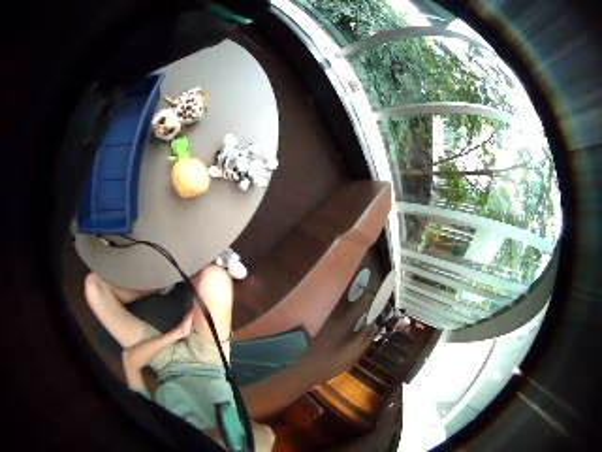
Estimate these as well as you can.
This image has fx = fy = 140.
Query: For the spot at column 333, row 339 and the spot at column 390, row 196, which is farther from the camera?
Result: the spot at column 333, row 339
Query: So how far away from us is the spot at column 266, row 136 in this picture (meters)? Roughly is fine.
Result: approximately 0.4 meters
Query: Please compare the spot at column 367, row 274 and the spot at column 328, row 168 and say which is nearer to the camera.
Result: the spot at column 328, row 168
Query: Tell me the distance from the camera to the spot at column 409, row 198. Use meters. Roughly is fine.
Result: approximately 1.5 meters
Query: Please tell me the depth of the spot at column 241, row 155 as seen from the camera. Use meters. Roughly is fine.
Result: approximately 0.3 meters
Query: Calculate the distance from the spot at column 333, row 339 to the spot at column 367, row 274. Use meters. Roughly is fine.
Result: approximately 1.6 meters
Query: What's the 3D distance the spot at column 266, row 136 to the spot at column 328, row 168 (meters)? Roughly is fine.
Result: approximately 0.9 meters
